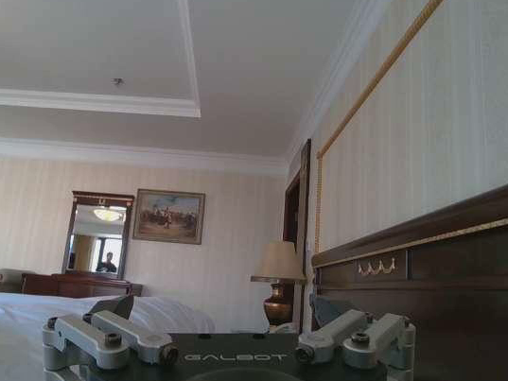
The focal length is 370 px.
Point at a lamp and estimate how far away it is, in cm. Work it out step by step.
Location: (279, 269)
Edge pixels: (266, 246), (291, 315)
Apparent size = √((291 − 266)² + (315 − 246)²) = 73 px
Real size ≈ 55.4 cm
Depth = focal length × real size ÷ apparent size = 370 × 55.4 ÷ 73 = 280.8 cm
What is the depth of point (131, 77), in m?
3.15
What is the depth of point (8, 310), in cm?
120.2
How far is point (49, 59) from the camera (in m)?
2.97
